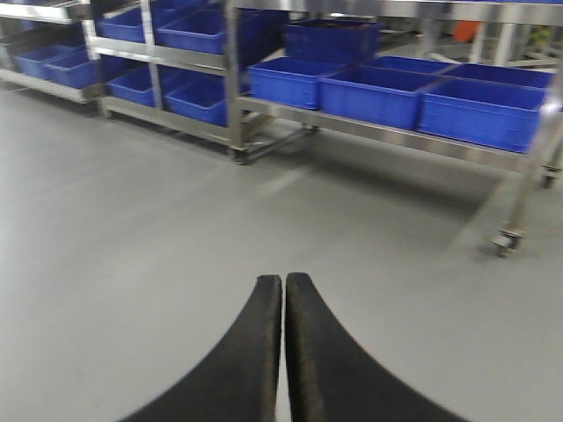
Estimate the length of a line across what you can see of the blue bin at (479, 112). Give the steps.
True span: about 40.5 cm
Edge pixels: (424, 104), (538, 122)
Apparent span = sqrt((538 - 424)^2 + (122 - 104)^2) = 115 px
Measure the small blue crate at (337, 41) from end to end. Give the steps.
True span: about 49.8 cm
Edge pixels: (286, 38), (378, 44)
Apparent span = sqrt((378 - 286)^2 + (44 - 38)^2) = 92 px
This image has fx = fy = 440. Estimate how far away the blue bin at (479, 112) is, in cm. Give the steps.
Distance = focal length * true span / apparent span = 440 * 40.5 / 115 = 155.0 cm
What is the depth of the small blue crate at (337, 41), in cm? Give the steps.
Distance = focal length * true span / apparent span = 440 * 49.8 / 92 = 238.2 cm
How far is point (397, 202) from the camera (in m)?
2.048
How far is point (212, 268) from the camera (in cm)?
162.6
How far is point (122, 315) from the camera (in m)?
1.417
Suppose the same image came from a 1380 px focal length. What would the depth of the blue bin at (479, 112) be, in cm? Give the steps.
Distance = focal length * true span / apparent span = 1380 * 40.5 / 115 = 486.0 cm
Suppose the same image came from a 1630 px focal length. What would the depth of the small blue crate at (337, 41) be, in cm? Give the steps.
Distance = focal length * true span / apparent span = 1630 * 49.8 / 92 = 882.3 cm
